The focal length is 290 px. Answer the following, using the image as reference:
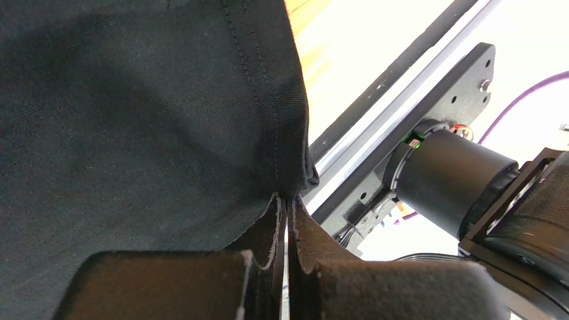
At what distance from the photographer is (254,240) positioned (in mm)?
85

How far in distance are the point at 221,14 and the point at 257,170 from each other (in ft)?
0.241

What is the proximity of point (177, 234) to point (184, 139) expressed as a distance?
0.049 m

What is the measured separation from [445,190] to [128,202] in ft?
0.579

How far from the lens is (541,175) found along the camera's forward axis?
0.155m

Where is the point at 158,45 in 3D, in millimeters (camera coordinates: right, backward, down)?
(-44, -97, -40)

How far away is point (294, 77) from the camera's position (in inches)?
4.97

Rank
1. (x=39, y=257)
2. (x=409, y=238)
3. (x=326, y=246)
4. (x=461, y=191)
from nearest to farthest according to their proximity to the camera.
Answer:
(x=326, y=246) → (x=39, y=257) → (x=461, y=191) → (x=409, y=238)

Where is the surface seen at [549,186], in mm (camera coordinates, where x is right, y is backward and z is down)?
(125, -137, 12)

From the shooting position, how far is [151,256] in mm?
33

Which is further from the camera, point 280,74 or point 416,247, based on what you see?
point 416,247

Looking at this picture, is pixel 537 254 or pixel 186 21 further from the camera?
pixel 537 254

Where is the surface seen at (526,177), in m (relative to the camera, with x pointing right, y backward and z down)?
(0.138, -0.165, 0.008)

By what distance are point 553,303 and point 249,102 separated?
0.161 metres

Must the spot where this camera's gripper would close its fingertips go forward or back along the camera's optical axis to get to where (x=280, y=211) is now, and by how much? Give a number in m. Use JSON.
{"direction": "back", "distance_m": 0.034}

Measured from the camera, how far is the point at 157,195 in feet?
0.409

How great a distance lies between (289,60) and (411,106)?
12.2cm

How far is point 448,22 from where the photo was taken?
20.4 cm

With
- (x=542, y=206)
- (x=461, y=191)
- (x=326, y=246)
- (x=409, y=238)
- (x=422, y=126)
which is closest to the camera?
(x=326, y=246)

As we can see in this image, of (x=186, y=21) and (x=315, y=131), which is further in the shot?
(x=315, y=131)

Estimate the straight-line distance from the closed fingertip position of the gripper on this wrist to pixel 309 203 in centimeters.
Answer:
4.9

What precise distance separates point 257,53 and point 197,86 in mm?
28

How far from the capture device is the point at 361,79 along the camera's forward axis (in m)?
0.162

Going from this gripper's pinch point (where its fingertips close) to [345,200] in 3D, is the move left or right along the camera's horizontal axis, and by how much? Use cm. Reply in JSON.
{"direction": "right", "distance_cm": 3.9}

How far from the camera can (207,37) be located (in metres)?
0.106

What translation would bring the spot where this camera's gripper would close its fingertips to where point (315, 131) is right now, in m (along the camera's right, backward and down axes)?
(0.016, -0.013, -0.036)

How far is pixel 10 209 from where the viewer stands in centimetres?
9.7
